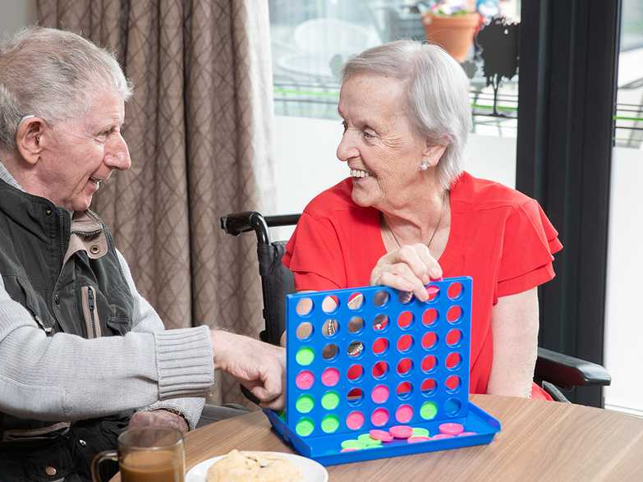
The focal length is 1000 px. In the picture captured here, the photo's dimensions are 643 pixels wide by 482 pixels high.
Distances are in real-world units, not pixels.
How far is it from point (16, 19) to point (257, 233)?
1.56 meters

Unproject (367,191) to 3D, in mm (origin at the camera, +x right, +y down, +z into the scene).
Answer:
(88, -95, 1931)

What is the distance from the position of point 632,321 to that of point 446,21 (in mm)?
1004

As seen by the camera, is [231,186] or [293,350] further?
[231,186]

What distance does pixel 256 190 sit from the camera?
9.66ft

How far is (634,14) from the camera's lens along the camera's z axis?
2.69 m

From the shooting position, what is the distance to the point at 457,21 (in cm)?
286

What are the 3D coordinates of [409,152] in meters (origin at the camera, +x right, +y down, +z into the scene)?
(0.17, -0.17, 1.91)

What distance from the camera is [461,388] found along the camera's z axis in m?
1.51

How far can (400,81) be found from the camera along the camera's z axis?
1.88m

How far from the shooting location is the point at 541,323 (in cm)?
289

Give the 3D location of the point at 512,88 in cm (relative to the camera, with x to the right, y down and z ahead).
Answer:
(54, -43, 283)

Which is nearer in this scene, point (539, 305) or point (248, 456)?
point (248, 456)

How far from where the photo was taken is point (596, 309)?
2849 millimetres

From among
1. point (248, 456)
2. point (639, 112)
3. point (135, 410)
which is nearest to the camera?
point (248, 456)

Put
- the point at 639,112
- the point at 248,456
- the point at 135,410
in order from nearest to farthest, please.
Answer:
the point at 248,456 → the point at 135,410 → the point at 639,112

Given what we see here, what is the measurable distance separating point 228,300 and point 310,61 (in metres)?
0.78

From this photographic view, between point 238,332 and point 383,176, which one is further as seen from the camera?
point 238,332

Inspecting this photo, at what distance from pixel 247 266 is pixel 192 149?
0.39 meters

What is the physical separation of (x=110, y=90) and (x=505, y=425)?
875 millimetres

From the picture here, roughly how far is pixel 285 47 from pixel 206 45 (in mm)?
345

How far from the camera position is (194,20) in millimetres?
2871

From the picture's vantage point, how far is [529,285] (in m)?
1.90
